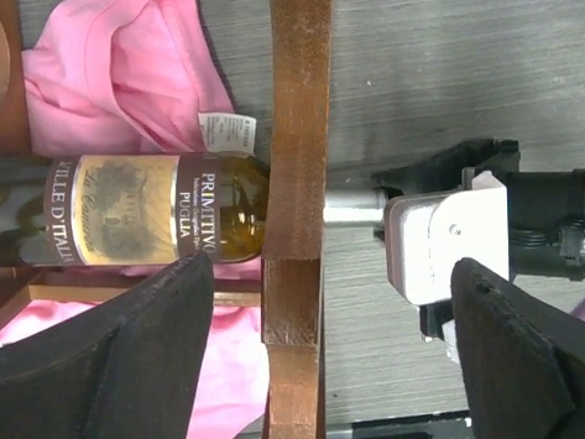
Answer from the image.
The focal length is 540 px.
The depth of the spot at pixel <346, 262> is 42cm.
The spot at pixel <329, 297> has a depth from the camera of 43cm.
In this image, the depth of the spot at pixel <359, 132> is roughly 39cm.
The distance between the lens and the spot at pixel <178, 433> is 12cm.
